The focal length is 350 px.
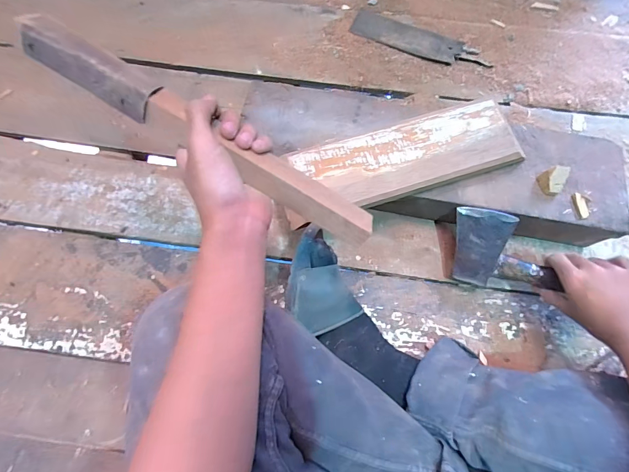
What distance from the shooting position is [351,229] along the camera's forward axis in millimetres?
316

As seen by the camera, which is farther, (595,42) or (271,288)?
(595,42)

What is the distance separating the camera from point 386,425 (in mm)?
364

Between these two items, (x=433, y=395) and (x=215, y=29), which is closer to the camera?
(x=433, y=395)

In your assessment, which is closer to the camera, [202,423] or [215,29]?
[202,423]

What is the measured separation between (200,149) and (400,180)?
289 mm

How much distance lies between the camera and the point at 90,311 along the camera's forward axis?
1.727 ft

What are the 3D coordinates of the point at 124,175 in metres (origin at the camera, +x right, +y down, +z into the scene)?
(-0.320, -0.101, 0.586)

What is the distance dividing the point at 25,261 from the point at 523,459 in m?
0.71

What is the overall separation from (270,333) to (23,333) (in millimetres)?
439

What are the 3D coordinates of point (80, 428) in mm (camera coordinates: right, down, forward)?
(-321, 264, 484)

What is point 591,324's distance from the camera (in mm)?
404

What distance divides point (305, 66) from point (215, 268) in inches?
21.05

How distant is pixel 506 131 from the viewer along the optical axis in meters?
0.48

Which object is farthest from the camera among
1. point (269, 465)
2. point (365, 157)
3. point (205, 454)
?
point (365, 157)

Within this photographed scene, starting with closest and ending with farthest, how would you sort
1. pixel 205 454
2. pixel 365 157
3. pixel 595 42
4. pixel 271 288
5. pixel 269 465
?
1. pixel 205 454
2. pixel 269 465
3. pixel 365 157
4. pixel 271 288
5. pixel 595 42

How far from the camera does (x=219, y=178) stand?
10.32 inches

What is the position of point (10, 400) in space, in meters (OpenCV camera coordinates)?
(-0.431, 0.233, 0.501)

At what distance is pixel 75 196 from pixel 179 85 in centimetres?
26.8

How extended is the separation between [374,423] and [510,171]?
0.39 m

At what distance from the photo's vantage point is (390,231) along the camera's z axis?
1.830ft

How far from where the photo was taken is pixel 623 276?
402mm

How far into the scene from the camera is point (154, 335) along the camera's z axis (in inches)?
11.85
